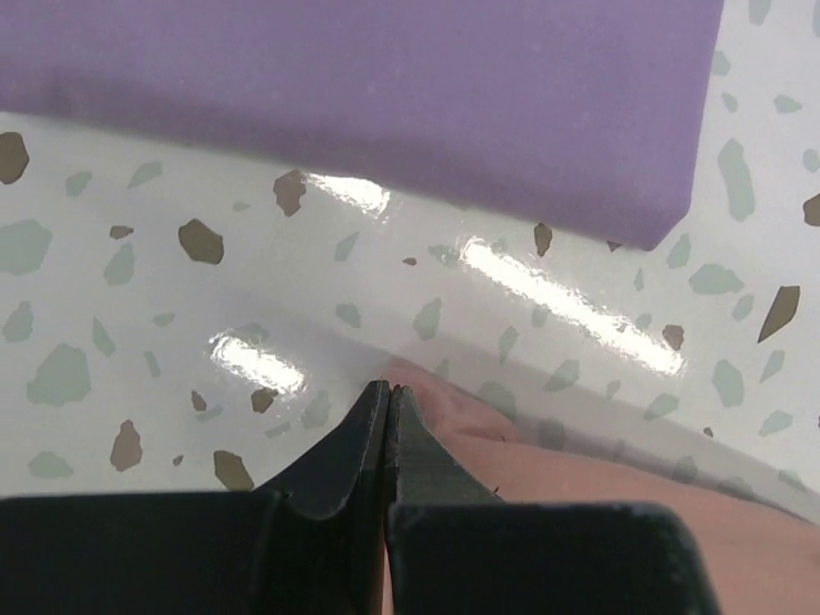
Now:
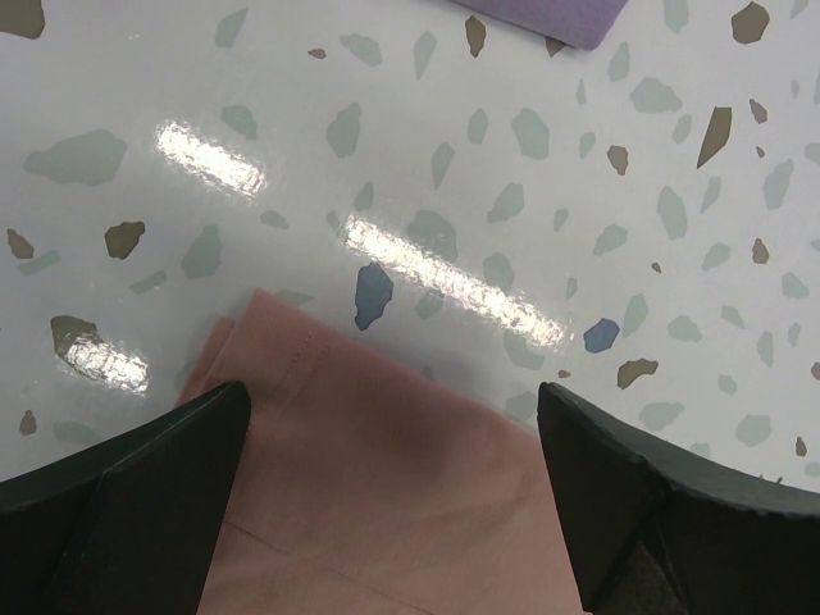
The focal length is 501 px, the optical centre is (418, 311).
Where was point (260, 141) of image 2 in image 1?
[362, 329]
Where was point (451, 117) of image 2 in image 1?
[517, 306]
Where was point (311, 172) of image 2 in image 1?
[400, 351]
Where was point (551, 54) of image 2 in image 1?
[612, 249]
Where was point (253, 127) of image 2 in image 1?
[358, 319]
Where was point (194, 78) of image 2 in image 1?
[318, 285]
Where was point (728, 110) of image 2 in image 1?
[796, 288]
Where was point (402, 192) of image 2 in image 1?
[472, 367]
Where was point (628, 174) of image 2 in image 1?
[683, 349]
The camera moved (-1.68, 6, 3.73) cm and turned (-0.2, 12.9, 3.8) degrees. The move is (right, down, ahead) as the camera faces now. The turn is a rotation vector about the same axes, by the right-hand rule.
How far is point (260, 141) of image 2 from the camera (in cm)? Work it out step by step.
Match in image 1: (362, 329)
Lens distortion: small
With the camera's turn undone = (362, 329) rotated by (0.2, -12.9, -3.8) degrees = (244, 336)
Shift in y = 336 - 141 = 195 px
Pixels from centre = 336 - 311 = 25 px
Depth = (focal length · move down - pixels from centre · move ahead) / shift = (501 · 6 - 25 · 3.73) / 195 = (3006 - 93.25) / 195 = 2912.75 / 195 = 14.9 cm
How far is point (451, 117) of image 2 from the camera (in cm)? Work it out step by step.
Match in image 1: (517, 306)
Lens distortion: small
With the camera's turn undone = (517, 306) rotated by (0.2, -12.9, -3.8) degrees = (402, 302)
Shift in y = 302 - 117 = 185 px
Pixels from centre = 302 - 311 = -9 px
Depth = (focal length · move down - pixels from centre · move ahead) / shift = (501 · 6 - (-9) · 3.73) / 185 = (3006 - (-33.57)) / 185 = 3039.57 / 185 = 16.4 cm
